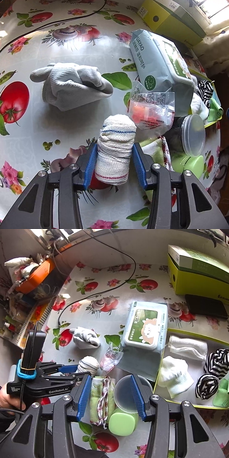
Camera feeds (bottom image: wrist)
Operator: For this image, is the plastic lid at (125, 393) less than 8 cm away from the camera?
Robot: no
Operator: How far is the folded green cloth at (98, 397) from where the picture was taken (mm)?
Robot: Depth: 217 mm.
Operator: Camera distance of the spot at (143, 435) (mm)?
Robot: Looks like 174 mm.
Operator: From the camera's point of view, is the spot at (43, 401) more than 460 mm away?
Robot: no
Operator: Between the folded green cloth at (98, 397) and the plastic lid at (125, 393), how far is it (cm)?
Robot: 7.5 cm or so.
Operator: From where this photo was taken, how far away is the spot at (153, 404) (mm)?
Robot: It's 71 mm away.
